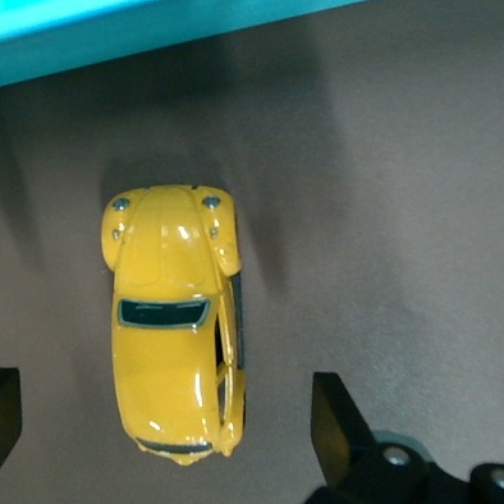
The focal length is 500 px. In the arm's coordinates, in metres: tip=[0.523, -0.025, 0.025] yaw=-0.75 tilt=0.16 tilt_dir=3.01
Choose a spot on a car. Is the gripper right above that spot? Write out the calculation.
Car: pixel (169, 308)
Where the gripper would land: (167, 400)
Error right in the picture ~ 0.002 m
Error up in the picture ~ 0.032 m
Picture right, in the arm's axes = (cos(yaw), sin(yaw)) = (cos(-0.75), sin(-0.75)) = (0.732, -0.682)
Picture up, in the arm's axes = (-sin(yaw), cos(yaw)) = (0.682, 0.732)
Move = error right * picture right + error up * picture up = 0.002 * (0.732, -0.682) + 0.032 * (0.682, 0.732) = (0.023, 0.022) m
Goal = tip + move = (0.523, -0.025) + (0.023, 0.022) = (0.546, -0.003) m
Length of the move = sqrt(0.023**2 + 0.022**2) = 0.032 m
Lined up (within 0.02 m)? 0.032 >= 0.02, so no
